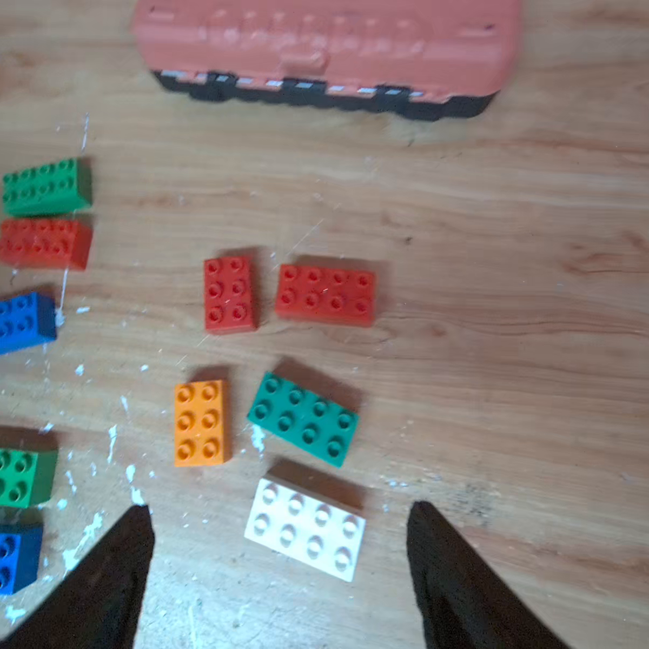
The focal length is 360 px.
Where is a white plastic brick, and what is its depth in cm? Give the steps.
Position in the image: (295, 523)
Endpoints: (252, 507), (358, 551)
Apparent size = √((358 − 252)² + (551 − 507)²) = 115 px
True size ≈ 6.5 cm
Depth = focal length × true size / apparent size = 360 × 6.5 / 115 = 20.3 cm
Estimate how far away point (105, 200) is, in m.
0.305
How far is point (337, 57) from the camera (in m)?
0.241
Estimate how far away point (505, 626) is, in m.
0.062
